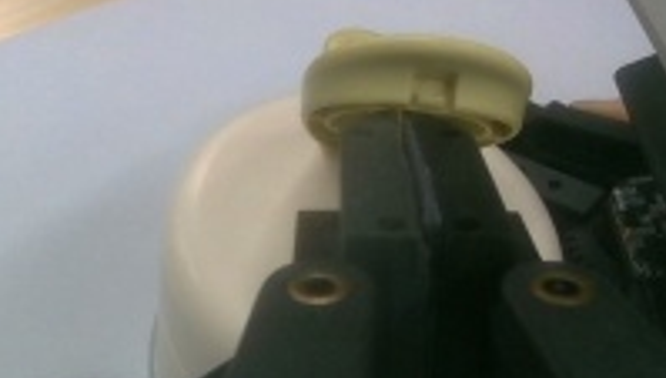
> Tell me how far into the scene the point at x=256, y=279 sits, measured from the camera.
0.122 meters.
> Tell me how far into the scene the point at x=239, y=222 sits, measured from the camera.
0.132 meters.
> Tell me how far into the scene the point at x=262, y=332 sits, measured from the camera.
0.066 meters.
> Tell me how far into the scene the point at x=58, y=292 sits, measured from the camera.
0.245 meters.
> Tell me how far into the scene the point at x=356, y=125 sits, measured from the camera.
0.101 meters.
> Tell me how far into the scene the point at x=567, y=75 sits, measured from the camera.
0.369 meters.
